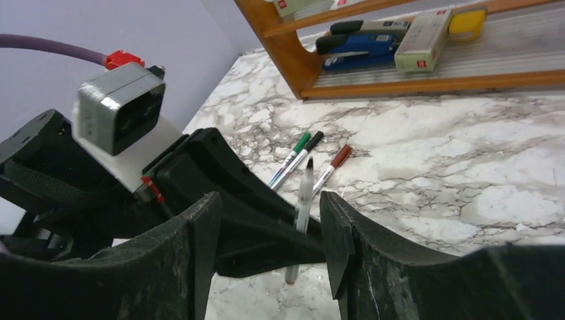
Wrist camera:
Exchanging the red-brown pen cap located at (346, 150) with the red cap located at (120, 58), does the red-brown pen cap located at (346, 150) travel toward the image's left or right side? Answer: Left
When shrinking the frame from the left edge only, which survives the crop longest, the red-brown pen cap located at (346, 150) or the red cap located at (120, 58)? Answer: The red-brown pen cap
